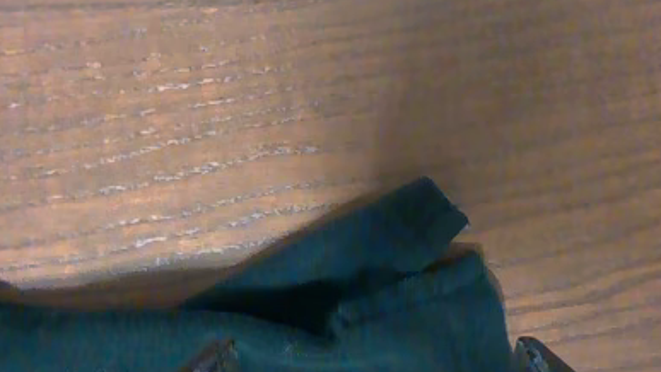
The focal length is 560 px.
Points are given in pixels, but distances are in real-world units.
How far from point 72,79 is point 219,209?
0.063 metres

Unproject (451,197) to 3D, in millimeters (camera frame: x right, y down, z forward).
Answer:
(38, 3, 170)

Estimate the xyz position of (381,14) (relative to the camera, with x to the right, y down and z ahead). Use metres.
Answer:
(0.017, -0.054, 0.174)

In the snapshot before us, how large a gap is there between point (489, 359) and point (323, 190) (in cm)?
7.2

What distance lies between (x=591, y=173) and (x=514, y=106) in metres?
0.032

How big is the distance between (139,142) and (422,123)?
0.089 m

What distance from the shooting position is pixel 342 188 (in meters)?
0.173

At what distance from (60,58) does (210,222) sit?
7.1 centimetres

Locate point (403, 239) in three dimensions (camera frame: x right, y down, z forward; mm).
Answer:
(23, 16, 169)

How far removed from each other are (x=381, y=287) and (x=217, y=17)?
3.90 inches

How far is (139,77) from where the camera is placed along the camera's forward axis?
0.589ft

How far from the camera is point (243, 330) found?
17.0 cm

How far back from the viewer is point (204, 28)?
17.9 centimetres

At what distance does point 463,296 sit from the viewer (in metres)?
0.166

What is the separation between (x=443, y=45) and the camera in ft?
0.565

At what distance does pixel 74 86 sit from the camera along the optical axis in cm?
18.1

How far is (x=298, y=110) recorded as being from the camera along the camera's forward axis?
0.175 meters

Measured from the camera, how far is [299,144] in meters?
0.174
